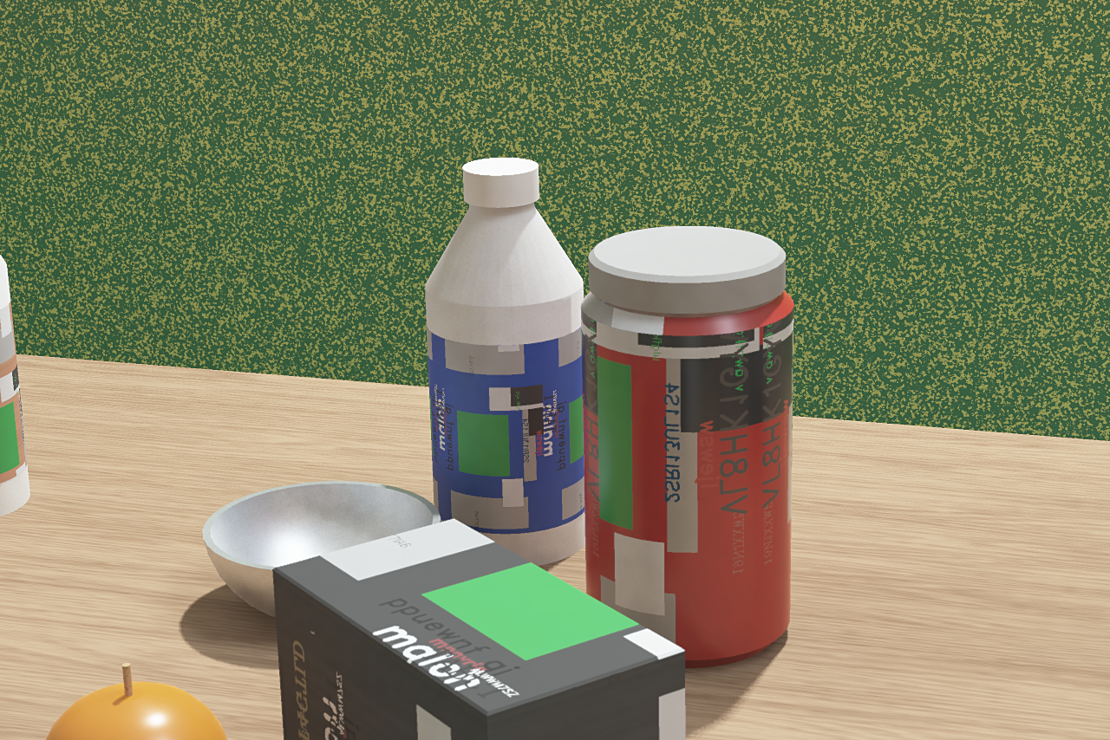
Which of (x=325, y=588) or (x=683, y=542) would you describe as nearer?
(x=325, y=588)

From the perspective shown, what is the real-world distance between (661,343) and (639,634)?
0.145 meters

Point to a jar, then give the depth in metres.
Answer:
[689, 437], 0.796 metres

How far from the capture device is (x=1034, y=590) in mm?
889

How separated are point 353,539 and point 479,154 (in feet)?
1.525

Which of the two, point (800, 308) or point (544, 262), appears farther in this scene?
point (800, 308)

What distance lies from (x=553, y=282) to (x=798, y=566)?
152 mm

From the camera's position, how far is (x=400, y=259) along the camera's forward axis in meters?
1.375

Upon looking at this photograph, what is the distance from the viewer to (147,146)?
1401 mm

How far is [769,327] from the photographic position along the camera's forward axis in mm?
795

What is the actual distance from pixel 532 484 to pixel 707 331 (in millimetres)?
152

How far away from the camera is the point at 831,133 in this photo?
127.3cm

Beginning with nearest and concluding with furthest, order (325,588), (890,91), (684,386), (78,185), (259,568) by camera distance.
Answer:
1. (325,588)
2. (684,386)
3. (259,568)
4. (890,91)
5. (78,185)

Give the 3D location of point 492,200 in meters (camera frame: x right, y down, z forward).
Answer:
(-0.024, -0.066, 0.889)

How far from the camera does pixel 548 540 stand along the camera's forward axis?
3.022 feet

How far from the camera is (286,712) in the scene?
738 mm

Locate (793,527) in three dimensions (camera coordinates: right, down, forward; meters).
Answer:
(0.100, 0.066, 0.955)

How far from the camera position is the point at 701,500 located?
2.636 ft
